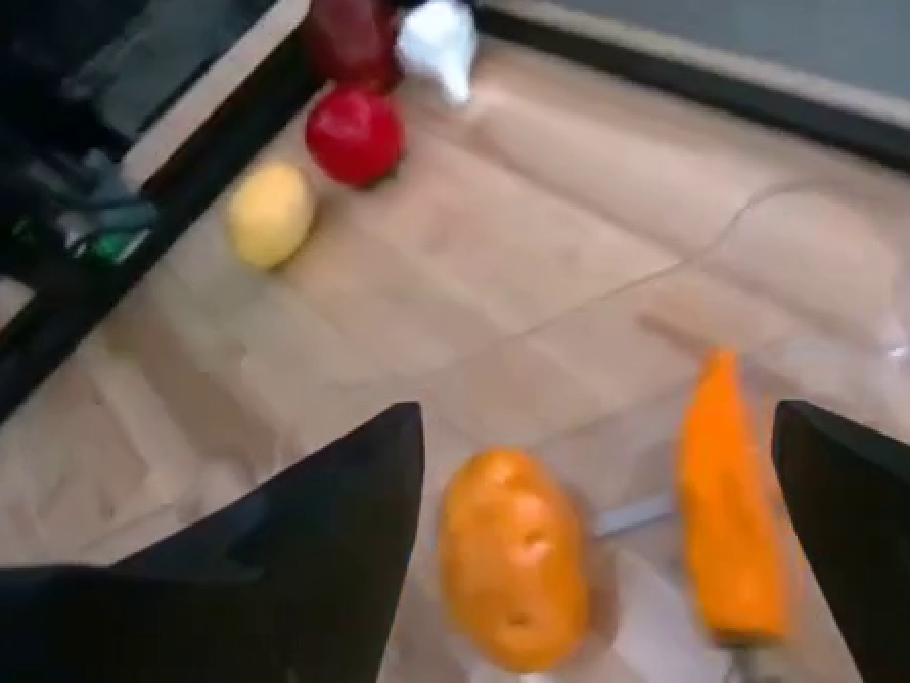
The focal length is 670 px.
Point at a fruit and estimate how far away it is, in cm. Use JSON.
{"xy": [512, 559], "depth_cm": 27.3}
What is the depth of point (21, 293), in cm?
61.7
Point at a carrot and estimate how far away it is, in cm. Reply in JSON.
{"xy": [724, 499], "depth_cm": 26.8}
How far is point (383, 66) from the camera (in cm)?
53.1
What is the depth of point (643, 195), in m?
0.404
